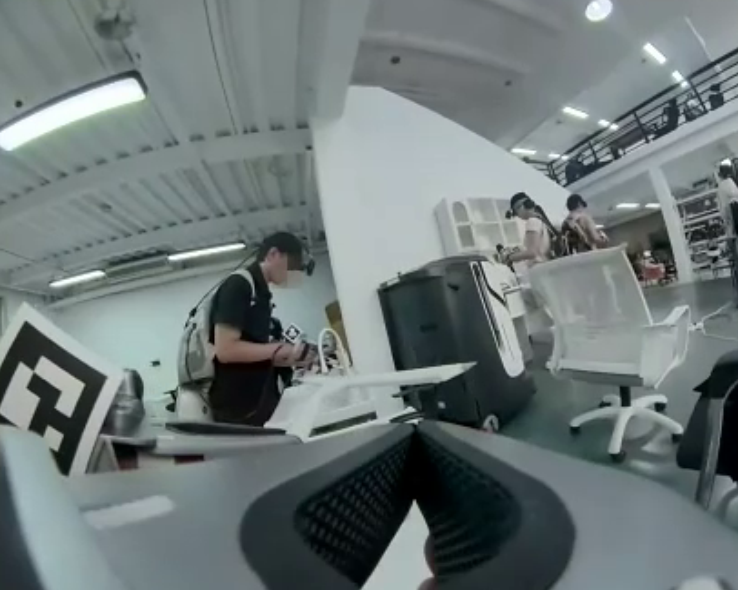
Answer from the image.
Depth of point 546,282 from the viewer? 0.99 metres
Point 448,191 — depth? 2.91 metres
I'm trying to figure out if point 613,97 or point 380,226 is closer to the camera. Which? Point 380,226
Estimate the true distance between point 546,282 and point 600,153. 5.85 metres
Range to point 337,309? 2.71 metres
what depth is point 600,153 at 4.08 metres
